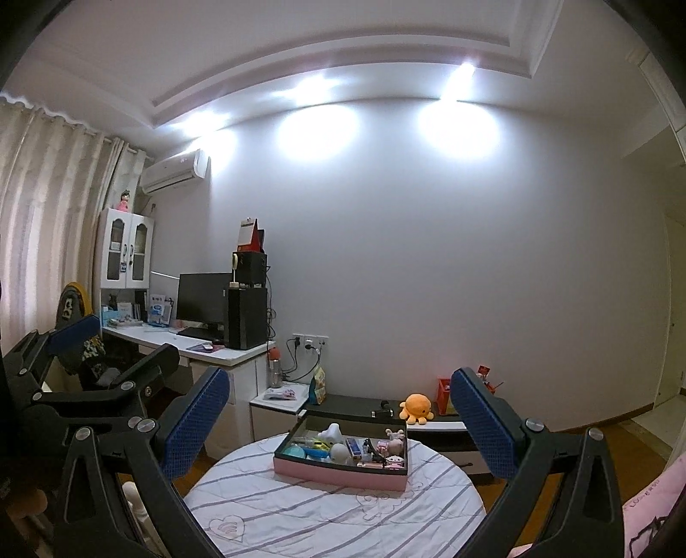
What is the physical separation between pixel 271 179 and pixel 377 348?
139.8 centimetres

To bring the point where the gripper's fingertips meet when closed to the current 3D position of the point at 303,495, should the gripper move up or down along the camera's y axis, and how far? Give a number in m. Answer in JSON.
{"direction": "down", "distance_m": 0.347}

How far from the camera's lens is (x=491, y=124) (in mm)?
1397

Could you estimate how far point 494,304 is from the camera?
1435mm

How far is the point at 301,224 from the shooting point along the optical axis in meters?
1.712

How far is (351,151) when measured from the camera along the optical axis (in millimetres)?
1635

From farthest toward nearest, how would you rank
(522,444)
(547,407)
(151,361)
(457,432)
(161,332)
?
(161,332)
(547,407)
(457,432)
(151,361)
(522,444)

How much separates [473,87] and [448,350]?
184.7cm

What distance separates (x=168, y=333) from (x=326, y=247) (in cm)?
136.1

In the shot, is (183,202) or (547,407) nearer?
(547,407)

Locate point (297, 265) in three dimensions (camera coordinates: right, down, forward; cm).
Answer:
(-26.1, -19.2, 171.7)

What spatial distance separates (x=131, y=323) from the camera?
5.708ft

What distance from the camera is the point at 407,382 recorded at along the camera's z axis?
1.553 m

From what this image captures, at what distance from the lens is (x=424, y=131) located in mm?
1518

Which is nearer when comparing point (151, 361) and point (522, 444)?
point (522, 444)

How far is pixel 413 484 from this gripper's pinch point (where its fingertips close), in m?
0.487

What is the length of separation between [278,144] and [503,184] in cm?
166.1

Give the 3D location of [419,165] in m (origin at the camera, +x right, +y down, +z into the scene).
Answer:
(0.539, -0.851, 1.535)

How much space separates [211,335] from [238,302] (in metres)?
0.416

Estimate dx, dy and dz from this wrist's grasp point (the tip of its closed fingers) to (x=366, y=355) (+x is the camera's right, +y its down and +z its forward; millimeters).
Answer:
(183, 342, 1484)

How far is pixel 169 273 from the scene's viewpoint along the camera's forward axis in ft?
6.602

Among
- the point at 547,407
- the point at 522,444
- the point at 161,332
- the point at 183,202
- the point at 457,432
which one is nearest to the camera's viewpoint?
the point at 522,444

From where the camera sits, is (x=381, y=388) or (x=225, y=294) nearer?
(x=225, y=294)

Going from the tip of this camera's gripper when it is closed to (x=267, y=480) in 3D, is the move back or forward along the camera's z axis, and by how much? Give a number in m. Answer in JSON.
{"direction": "forward", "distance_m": 0.301}

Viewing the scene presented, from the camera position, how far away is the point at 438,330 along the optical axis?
1515 millimetres

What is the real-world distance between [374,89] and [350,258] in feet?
4.224

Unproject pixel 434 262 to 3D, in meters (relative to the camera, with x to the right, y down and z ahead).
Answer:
(0.587, -0.193, 1.523)
